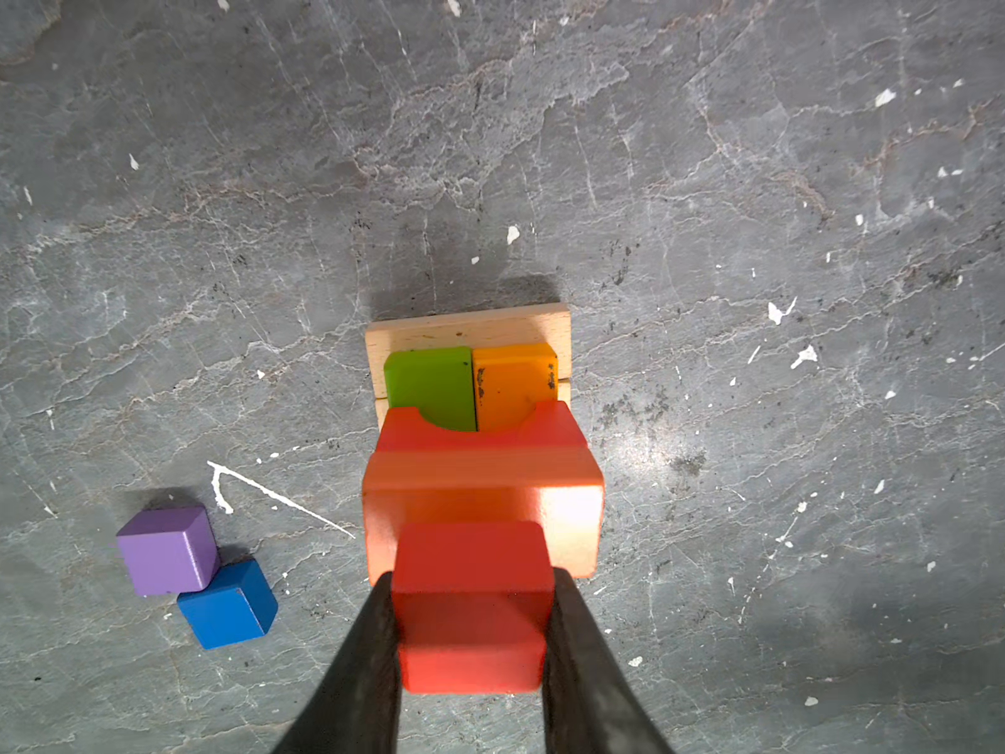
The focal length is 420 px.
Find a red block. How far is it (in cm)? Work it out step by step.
Location: (473, 582)
Edge pixels: (395, 609), (551, 606)
Apparent size = sqrt((551 - 395)^2 + (609 - 606)^2) = 156 px
Physical size ≈ 2.9 cm
Distance = focal length * physical size / apparent size = 420 * 2.9 / 156 = 7.8 cm
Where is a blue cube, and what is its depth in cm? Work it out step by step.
Location: (231, 611)
Edge pixels: (214, 577), (246, 640)
Apparent size = sqrt((246 - 214)^2 + (640 - 577)^2) = 71 px
Physical size ≈ 3.1 cm
Distance = focal length * physical size / apparent size = 420 * 3.1 / 71 = 18.3 cm
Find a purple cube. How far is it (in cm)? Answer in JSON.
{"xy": [168, 543], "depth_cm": 17.4}
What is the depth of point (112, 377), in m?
0.168
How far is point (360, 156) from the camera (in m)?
0.147
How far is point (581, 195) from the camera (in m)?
0.154
